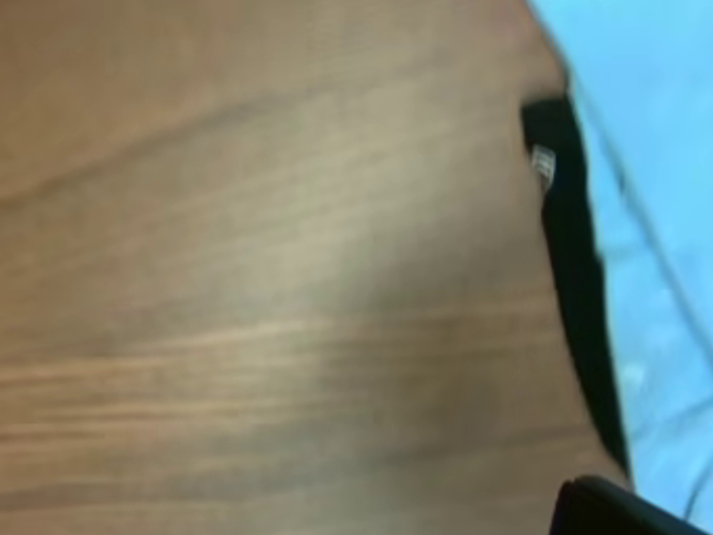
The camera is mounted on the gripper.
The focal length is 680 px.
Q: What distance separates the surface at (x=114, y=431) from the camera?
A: ~14.2in
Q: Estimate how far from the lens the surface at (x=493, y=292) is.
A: ~13.8in
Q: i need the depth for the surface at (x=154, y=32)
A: ~13.8in
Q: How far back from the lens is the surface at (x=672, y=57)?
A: ~12.9in
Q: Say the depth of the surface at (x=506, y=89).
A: ~13.6in
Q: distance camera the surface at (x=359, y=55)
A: ~13.7in
